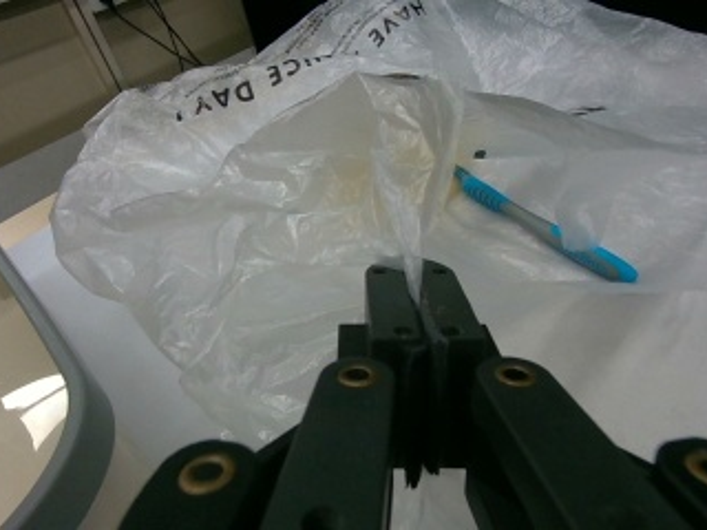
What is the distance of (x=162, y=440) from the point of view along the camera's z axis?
21.2cm

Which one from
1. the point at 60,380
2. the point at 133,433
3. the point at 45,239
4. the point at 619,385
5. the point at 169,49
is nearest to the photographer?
the point at 619,385

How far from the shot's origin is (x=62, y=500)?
0.107 meters

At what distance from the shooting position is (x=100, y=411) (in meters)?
0.125

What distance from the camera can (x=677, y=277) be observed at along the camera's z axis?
0.226 m

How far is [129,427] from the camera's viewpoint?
220mm

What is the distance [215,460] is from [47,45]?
1.631 metres

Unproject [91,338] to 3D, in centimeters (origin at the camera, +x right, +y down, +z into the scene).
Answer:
(-14.4, 4.1, 26.7)

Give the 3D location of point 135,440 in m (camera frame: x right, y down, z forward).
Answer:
(-0.097, 0.078, 0.215)

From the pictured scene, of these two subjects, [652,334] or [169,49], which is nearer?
[652,334]

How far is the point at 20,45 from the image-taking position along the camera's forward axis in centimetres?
128.0

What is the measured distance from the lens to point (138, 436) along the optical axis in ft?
0.707

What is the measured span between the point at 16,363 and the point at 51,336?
15.0 centimetres

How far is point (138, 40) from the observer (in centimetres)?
148.2

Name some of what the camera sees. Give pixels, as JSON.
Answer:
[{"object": "toothbrush", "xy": [549, 226]}, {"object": "film", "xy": [264, 221]}]

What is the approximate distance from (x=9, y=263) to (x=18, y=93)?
145.7cm

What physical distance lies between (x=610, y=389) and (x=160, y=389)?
20.2 centimetres

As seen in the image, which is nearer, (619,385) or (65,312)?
(619,385)
